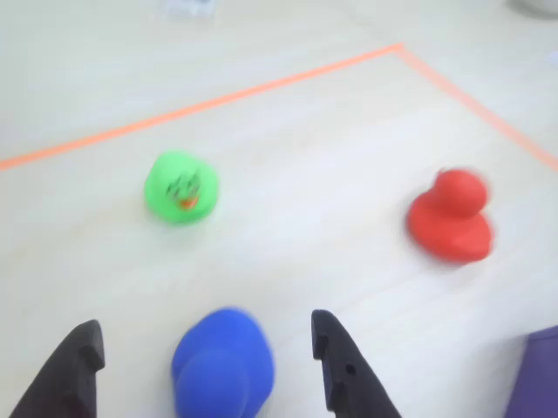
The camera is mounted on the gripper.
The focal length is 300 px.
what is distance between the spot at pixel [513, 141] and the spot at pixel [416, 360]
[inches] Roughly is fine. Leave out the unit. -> 10
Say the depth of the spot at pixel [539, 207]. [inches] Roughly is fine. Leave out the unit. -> 10
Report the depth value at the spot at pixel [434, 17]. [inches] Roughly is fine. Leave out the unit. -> 18
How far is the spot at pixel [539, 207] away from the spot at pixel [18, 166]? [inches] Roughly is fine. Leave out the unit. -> 18
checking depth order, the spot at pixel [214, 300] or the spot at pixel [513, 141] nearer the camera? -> spot at pixel [214, 300]
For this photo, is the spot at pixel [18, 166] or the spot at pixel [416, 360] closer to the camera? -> spot at pixel [416, 360]
